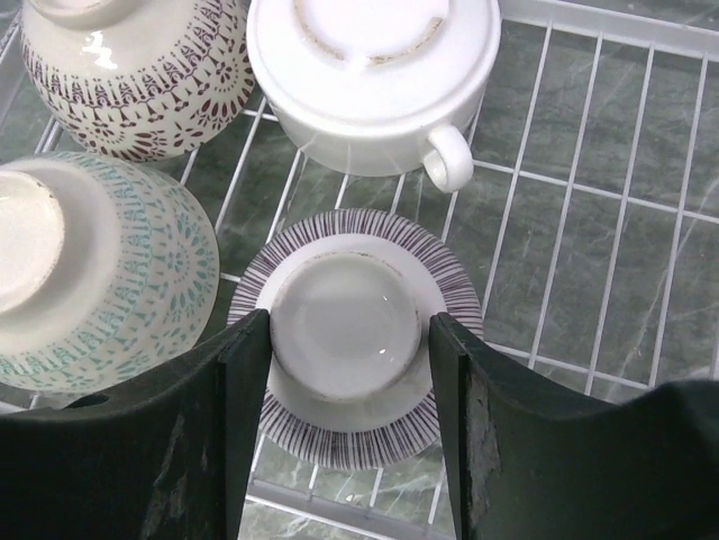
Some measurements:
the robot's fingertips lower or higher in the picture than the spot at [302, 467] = Higher
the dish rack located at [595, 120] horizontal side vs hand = Right
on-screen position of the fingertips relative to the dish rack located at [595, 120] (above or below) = Below
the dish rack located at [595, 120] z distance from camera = 26.6 cm
